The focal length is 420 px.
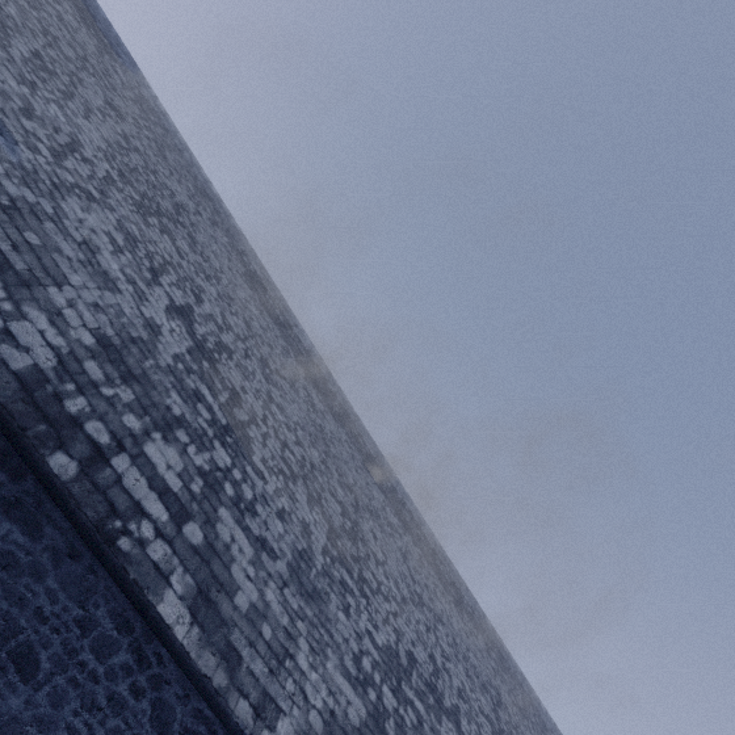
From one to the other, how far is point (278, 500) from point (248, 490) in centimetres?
86

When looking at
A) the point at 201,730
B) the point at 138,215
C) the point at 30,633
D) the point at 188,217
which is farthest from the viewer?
the point at 188,217

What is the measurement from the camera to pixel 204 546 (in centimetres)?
621

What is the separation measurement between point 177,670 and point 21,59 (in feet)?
35.1

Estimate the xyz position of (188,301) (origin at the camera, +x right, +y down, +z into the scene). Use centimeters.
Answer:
(-376, -141, 895)

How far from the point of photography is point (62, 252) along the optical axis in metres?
6.59

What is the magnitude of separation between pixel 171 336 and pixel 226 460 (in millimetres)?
2485

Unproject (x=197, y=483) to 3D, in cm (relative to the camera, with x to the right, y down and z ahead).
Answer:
(-262, 178, 667)

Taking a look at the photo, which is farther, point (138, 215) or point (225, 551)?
point (138, 215)

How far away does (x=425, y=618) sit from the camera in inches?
445

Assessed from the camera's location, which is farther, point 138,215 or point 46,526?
point 138,215

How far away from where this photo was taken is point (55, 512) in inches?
199

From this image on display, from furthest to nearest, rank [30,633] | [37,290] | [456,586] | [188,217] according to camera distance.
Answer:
1. [456,586]
2. [188,217]
3. [37,290]
4. [30,633]

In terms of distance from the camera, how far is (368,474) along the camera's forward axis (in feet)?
42.9

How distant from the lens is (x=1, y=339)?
518cm

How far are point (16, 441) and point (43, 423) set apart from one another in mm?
330

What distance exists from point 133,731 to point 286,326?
9658mm

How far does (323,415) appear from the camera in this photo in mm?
12319

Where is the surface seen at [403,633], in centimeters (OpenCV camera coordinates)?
(83, 612, 990)

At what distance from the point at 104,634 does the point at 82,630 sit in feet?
0.78

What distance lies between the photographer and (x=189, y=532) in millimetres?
6118

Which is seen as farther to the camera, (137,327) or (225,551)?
(137,327)

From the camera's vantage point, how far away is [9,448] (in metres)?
4.97
